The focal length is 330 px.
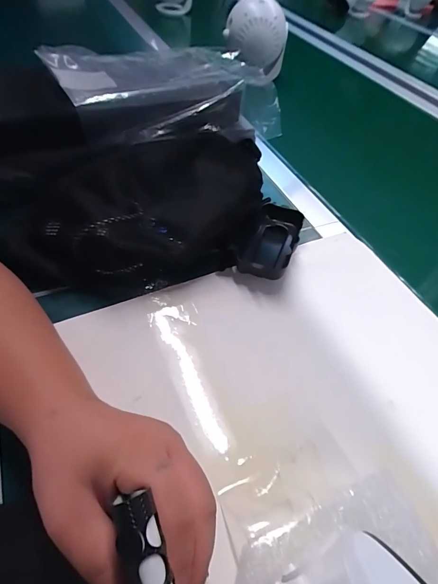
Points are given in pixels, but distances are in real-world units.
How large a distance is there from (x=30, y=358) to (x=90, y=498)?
10.3cm

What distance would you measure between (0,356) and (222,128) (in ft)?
1.131

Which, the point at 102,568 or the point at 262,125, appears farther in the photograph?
the point at 262,125

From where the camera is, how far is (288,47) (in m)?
0.630

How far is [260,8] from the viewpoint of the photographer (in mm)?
571

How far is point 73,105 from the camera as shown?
323 mm

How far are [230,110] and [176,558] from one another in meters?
0.422

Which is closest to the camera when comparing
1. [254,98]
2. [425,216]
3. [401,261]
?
[254,98]

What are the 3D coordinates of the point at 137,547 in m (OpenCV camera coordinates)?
(-0.029, 0.092, 0.120)

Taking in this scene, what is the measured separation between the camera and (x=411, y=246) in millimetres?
780

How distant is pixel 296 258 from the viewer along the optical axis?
1.186 feet

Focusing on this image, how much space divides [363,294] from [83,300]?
279mm

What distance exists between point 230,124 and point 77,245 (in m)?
0.248

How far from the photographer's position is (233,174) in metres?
0.335

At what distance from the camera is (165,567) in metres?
0.120

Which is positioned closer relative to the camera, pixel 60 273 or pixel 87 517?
pixel 87 517

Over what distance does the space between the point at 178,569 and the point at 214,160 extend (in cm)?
32.7

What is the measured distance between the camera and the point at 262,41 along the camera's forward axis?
579 millimetres

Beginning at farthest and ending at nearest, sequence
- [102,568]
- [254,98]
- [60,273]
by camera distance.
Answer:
[254,98]
[60,273]
[102,568]

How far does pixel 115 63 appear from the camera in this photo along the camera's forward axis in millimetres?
419

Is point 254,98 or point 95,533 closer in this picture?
point 95,533

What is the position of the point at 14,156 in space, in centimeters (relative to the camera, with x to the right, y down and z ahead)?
(-20.4, -13.5, 33.2)

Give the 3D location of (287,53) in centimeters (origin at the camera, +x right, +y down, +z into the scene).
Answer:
(12.9, -45.4, 63.3)
